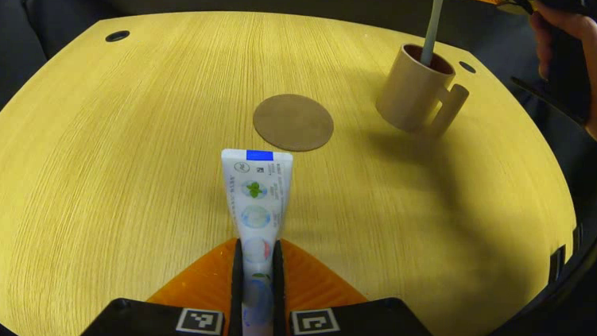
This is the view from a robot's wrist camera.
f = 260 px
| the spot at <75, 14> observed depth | 31.8cm |
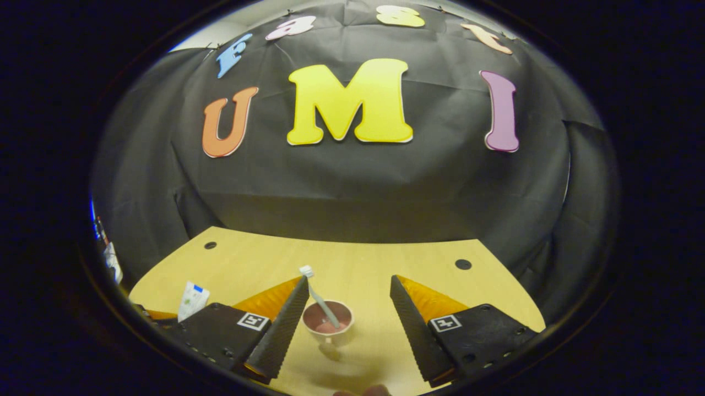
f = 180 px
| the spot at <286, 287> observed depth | 11.8cm |
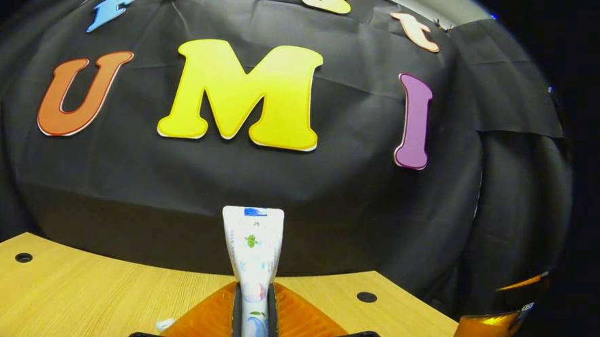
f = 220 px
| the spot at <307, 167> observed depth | 47.7cm |
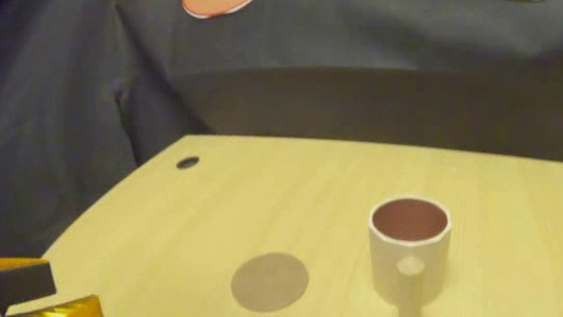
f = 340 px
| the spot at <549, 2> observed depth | 37.5cm |
